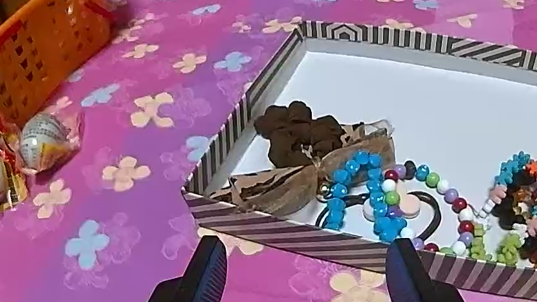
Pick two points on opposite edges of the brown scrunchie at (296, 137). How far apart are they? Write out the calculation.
True size ≈ 4.7 cm
Opposite edges: (270, 143), (330, 116)
Size in pixels = √((330 − 270)² + (143 − 116)²) = 66 px
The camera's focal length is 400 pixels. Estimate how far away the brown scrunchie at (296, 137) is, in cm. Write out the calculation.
Depth = focal length × true size / size in pixels = 400 × 4.7 / 66 = 28.5 cm
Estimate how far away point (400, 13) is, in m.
0.459
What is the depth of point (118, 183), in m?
0.293
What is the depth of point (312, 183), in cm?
24.7
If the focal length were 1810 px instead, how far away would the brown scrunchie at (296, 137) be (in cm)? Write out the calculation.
Depth = focal length × true size / size in pixels = 1810 × 4.7 / 66 = 128.9 cm
